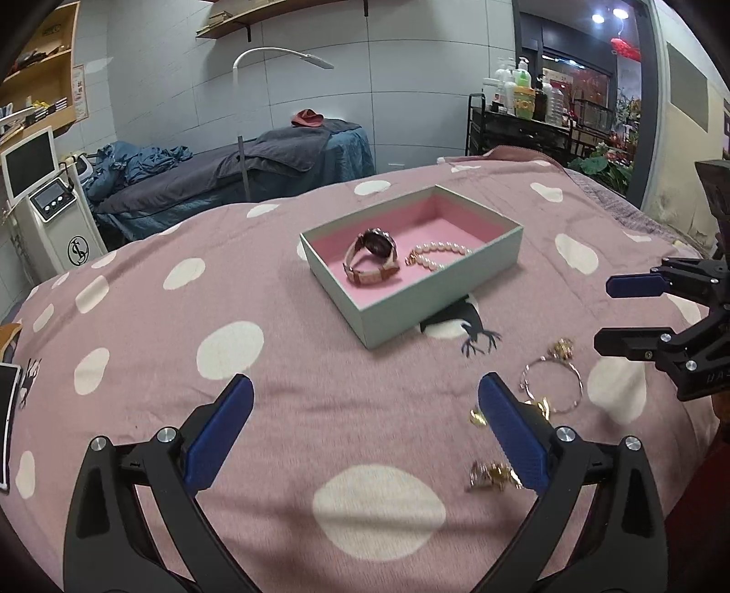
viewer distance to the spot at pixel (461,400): 18 cm
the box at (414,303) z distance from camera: 23 cm
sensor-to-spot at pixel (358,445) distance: 16 cm
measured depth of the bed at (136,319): 26 cm
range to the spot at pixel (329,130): 87 cm
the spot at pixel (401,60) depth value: 101 cm
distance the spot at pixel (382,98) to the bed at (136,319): 142 cm
